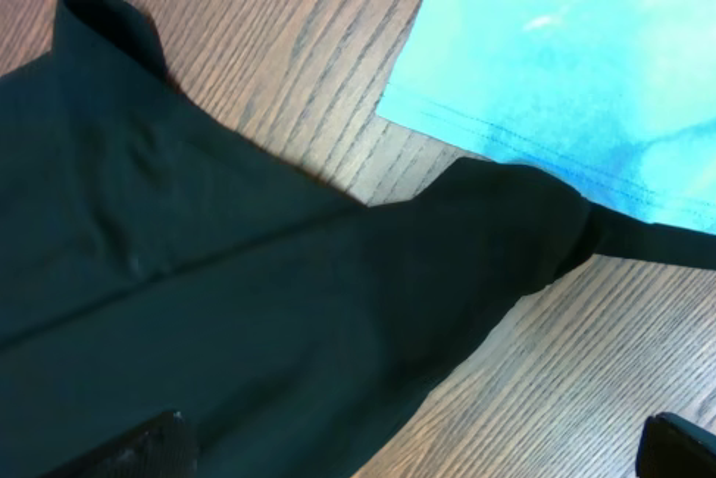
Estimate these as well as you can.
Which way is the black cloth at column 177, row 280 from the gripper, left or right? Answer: Left.
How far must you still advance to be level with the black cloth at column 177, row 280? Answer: 16.6cm.
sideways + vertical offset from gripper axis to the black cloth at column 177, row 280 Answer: Left 13.6cm, down 4.9cm.
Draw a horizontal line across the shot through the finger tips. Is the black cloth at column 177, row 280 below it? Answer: No.
